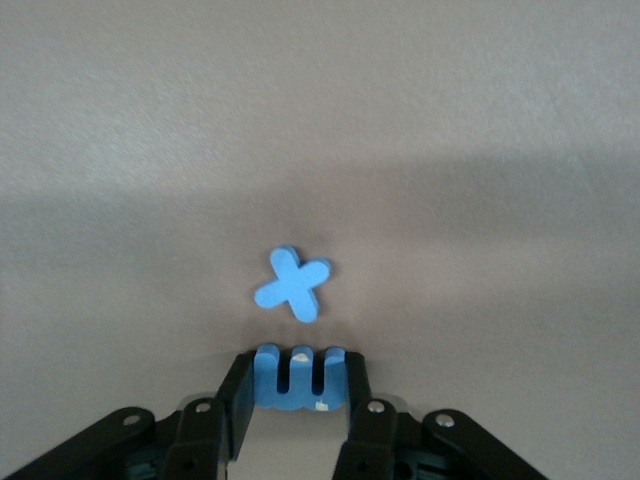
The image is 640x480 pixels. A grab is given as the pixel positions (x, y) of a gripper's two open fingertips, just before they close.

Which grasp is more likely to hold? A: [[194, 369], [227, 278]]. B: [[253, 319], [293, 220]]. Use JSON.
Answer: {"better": "B", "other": "misses"}

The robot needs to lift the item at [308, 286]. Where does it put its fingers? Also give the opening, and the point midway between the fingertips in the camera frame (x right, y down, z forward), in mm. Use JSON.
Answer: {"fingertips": [[238, 258], [352, 302]], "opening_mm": 46, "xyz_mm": [-10, 14, 147]}

